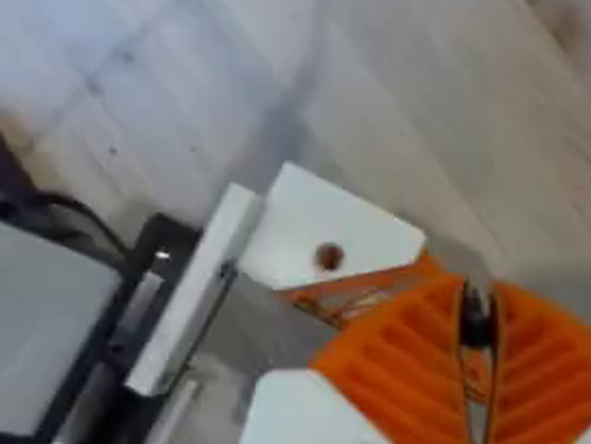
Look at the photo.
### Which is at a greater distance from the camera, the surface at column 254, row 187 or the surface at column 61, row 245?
The surface at column 254, row 187.

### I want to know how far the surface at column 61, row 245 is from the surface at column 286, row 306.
21.9cm.

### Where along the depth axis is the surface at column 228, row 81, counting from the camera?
46.5cm.

